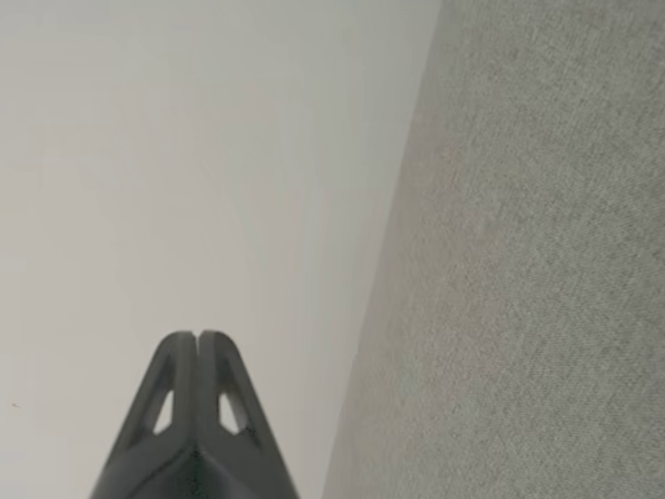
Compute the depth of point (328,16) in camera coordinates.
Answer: 54.2cm
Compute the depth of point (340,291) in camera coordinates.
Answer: 66.6cm
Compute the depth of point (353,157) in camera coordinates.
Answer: 60.2cm
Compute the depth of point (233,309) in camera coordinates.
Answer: 64.5cm
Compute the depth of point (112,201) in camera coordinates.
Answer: 56.2cm
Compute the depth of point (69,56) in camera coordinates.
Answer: 50.2cm
